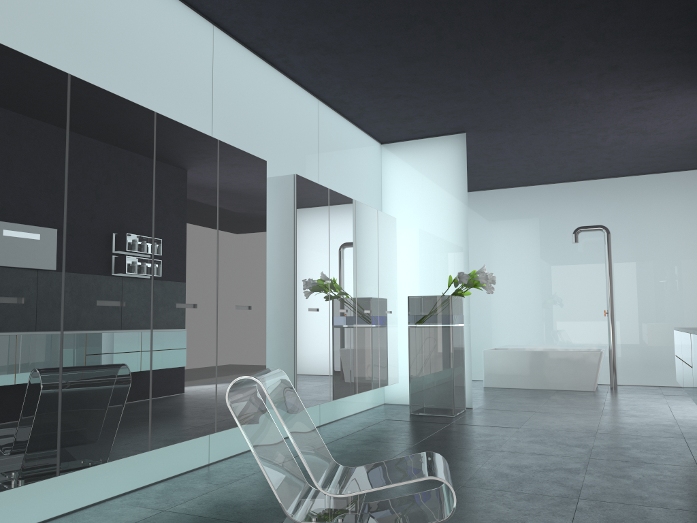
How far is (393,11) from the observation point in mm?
5108

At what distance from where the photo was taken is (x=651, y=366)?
10624 mm

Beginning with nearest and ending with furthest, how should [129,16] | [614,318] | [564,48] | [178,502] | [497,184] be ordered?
[178,502]
[129,16]
[564,48]
[614,318]
[497,184]

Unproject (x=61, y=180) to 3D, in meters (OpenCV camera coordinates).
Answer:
(-1.58, -0.52, 3.32)

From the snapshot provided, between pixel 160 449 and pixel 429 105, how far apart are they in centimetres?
501

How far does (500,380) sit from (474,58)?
619 centimetres

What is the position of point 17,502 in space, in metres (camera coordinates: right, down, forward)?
(-1.88, 1.29, 3.43)

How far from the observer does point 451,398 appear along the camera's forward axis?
7402mm

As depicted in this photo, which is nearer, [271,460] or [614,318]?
[271,460]

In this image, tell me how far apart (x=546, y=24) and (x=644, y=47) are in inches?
47.0

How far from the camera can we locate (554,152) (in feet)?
30.9

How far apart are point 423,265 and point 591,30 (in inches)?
151

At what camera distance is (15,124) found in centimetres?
308

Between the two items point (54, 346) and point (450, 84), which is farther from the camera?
point (450, 84)

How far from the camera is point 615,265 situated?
11.0 m

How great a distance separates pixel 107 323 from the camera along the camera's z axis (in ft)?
11.7

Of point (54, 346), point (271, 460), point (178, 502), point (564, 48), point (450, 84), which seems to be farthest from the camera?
point (450, 84)

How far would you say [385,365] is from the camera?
7.62 metres

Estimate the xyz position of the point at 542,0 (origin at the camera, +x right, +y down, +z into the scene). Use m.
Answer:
(1.59, -2.25, 4.95)

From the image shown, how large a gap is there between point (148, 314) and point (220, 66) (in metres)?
2.59

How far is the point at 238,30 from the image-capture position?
5432 mm

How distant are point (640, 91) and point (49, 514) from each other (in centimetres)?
708

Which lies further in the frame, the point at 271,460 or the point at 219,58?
the point at 219,58
